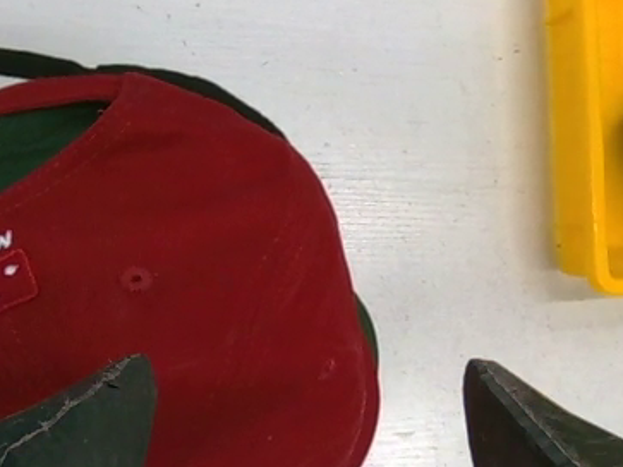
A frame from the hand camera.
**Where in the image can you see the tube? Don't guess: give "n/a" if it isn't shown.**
n/a

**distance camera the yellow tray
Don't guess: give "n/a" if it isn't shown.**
Depth: 519 mm.

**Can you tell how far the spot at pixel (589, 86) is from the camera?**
It's about 456 mm away.

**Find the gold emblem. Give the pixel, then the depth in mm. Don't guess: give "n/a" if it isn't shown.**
n/a

